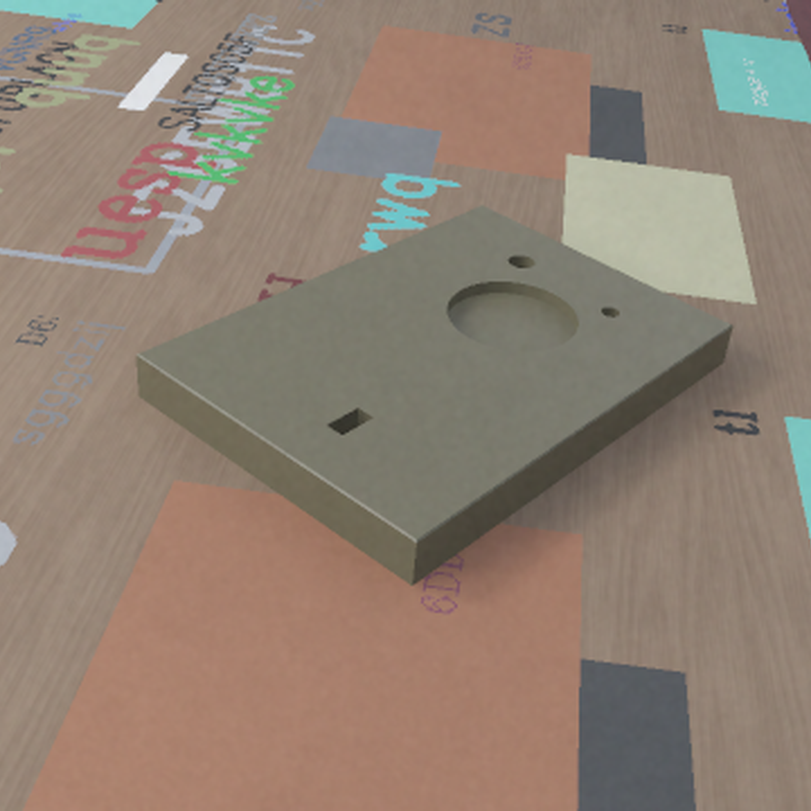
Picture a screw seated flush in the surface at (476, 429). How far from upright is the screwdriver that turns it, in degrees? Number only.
0

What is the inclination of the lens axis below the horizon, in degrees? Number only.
36

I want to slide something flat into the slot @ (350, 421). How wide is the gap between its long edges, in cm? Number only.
0.6

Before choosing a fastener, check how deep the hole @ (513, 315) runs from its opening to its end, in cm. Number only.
0.4

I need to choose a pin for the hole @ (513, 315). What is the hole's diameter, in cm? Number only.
4.2

